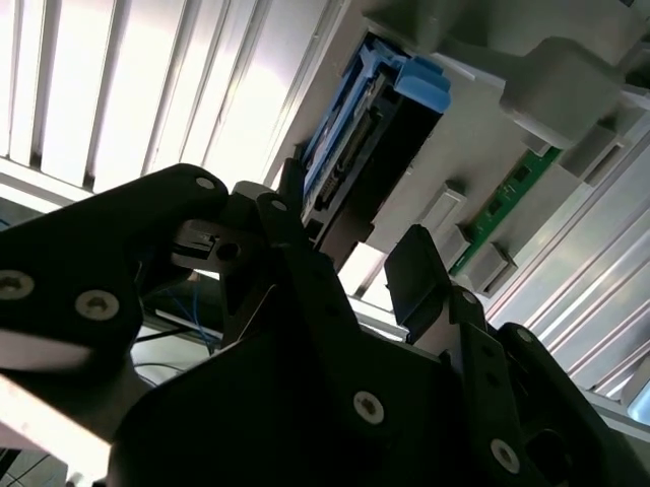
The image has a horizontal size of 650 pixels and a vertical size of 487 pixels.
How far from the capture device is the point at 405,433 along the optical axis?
0.068m

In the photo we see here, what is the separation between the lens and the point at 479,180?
0.964 feet

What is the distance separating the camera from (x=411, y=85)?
115 millimetres

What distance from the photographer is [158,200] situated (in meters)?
0.093

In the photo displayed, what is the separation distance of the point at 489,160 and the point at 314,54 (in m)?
0.142

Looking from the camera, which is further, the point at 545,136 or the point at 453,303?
the point at 545,136

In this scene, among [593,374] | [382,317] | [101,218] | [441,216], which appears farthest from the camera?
[593,374]

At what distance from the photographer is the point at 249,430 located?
0.198 feet

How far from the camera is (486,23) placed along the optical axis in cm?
24.3

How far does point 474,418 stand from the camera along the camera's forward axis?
0.234 ft

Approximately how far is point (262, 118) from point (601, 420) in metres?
0.254

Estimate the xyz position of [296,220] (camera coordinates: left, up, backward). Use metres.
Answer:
(0.008, 0.006, -0.113)

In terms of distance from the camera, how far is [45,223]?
74 mm

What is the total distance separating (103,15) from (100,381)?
0.272 m

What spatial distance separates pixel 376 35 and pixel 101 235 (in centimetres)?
21.6

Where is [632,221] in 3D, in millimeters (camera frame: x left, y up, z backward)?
(-245, 16, -317)

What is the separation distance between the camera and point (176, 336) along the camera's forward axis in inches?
52.34

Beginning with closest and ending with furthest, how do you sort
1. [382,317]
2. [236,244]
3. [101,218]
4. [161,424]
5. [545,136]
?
[161,424], [101,218], [236,244], [545,136], [382,317]

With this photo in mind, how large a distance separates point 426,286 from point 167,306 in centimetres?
134.3

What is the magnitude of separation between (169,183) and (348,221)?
6.7 centimetres

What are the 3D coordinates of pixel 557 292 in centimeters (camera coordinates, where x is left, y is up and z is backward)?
(-20.6, -4.6, -35.3)

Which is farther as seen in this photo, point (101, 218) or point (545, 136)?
point (545, 136)

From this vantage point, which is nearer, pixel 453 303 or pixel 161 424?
pixel 161 424
